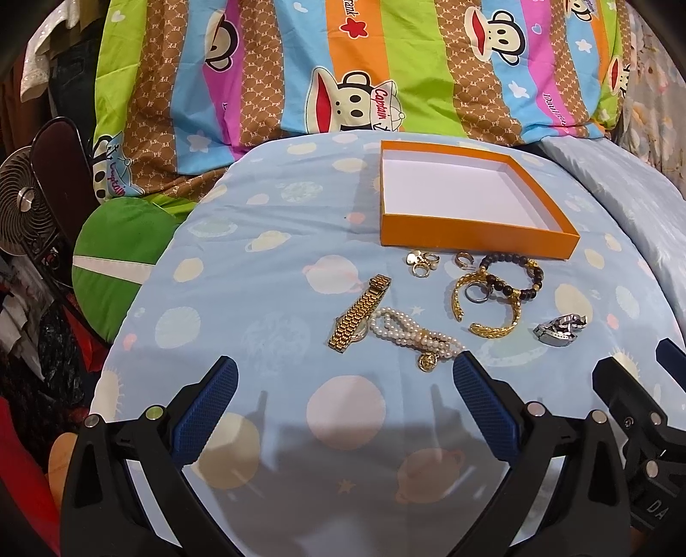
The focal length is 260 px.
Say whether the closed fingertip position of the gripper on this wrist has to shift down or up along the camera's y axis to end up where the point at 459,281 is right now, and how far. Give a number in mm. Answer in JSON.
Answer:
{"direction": "up", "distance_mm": 32}

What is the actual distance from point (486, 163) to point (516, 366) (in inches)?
12.55

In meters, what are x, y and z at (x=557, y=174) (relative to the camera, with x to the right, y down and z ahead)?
(0.411, -0.200, 0.353)

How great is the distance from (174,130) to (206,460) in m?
0.612

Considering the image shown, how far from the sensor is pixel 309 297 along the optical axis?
7.92 inches

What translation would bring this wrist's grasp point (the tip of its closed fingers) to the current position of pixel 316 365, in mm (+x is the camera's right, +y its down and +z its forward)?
(-17, 22, 34)

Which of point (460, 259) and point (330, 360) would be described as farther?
point (460, 259)

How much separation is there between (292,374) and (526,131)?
65.5 cm

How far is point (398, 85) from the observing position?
45.8 cm

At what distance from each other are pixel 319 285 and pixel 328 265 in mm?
22

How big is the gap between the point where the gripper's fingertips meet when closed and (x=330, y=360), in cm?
4.1

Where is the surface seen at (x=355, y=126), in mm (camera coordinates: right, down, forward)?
(25, -314, 483)

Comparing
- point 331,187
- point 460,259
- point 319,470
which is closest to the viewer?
point 319,470

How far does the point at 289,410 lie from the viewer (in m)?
0.144

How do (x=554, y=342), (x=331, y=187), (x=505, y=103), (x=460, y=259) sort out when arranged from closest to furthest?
(x=554, y=342), (x=460, y=259), (x=331, y=187), (x=505, y=103)

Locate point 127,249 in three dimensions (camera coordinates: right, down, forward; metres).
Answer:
(-0.393, -0.052, 0.361)

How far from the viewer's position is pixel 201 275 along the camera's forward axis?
0.226 metres

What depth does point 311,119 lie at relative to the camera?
0.491 m

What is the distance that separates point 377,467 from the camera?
118 mm

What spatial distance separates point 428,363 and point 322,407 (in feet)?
0.237

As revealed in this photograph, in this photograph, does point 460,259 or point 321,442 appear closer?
point 321,442

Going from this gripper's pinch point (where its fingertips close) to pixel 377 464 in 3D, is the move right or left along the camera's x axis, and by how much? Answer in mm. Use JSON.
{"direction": "right", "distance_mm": 19}

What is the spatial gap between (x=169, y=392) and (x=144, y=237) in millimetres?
370

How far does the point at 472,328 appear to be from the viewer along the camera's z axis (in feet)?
0.551

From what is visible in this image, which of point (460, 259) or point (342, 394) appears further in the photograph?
point (460, 259)

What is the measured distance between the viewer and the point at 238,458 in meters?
0.122

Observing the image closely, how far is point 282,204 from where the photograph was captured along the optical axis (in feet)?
0.958
